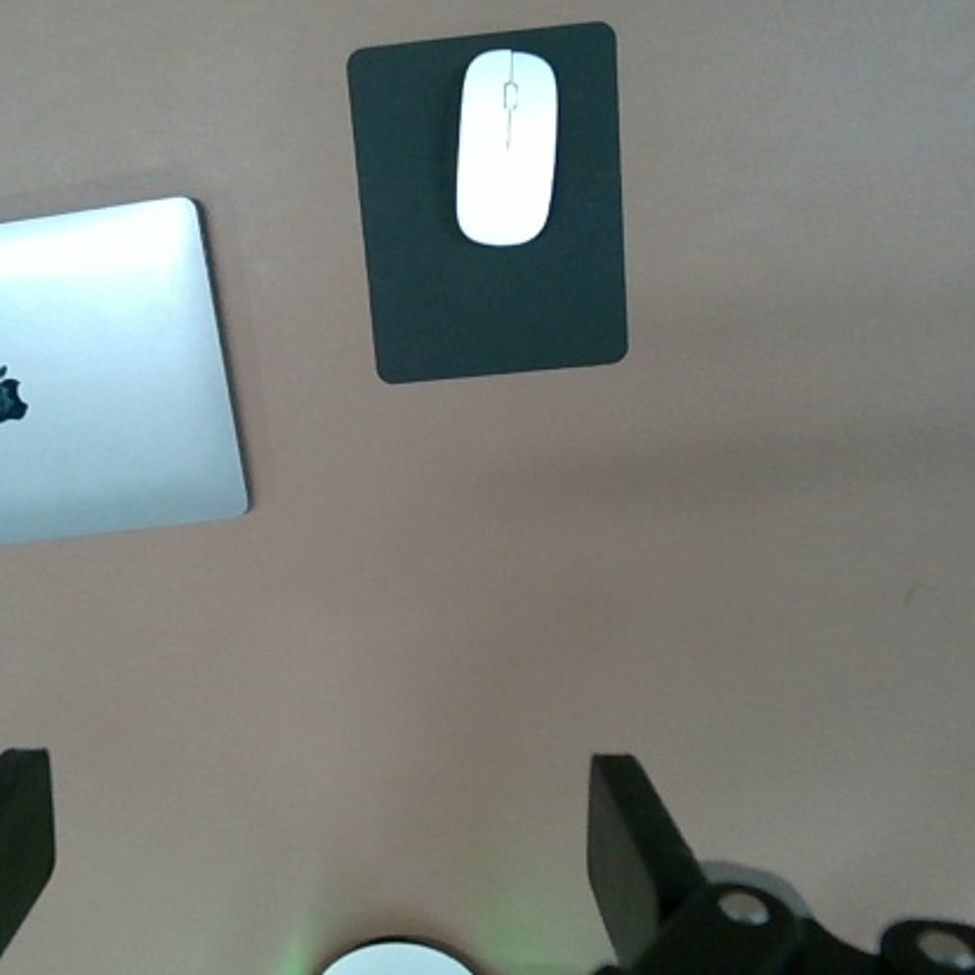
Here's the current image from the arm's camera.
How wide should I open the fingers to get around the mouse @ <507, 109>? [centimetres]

5.8

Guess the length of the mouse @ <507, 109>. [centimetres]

11.2

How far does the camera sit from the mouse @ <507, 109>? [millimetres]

535

